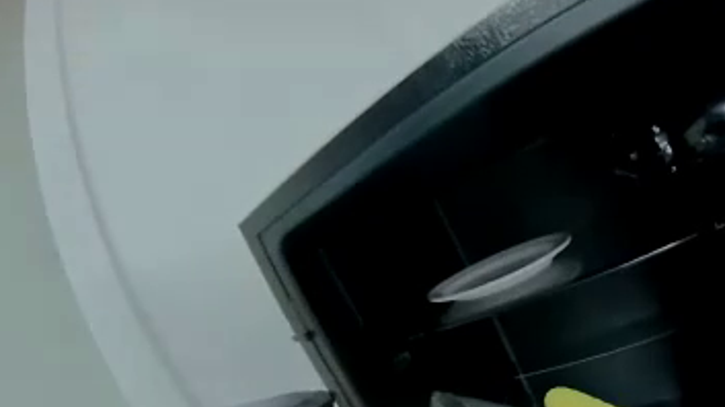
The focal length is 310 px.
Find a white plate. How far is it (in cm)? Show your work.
Location: (500, 272)
Endpoints: (439, 303), (569, 238)
Size in the image = √((569 − 439)² + (303 − 238)²) = 145 px
Real size ≈ 15.7 cm
Distance from the camera = focal length × real size / size in the image = 310 × 15.7 / 145 = 33.6 cm
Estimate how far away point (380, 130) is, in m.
0.173
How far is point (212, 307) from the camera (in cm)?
55.9
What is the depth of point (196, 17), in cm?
65.8
